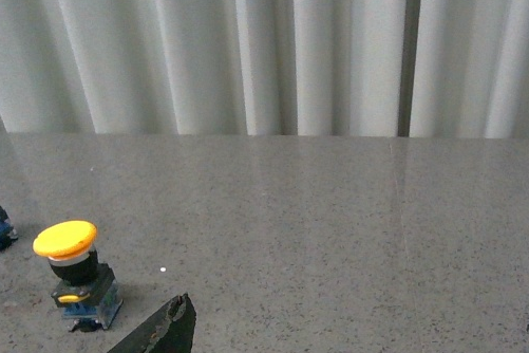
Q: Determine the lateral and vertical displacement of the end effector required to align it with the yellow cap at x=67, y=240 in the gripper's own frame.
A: It's 6.9 in to the left and 3.4 in down in the gripper's frame.
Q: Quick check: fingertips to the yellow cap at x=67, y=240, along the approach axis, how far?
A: Around 6.1 in to go.
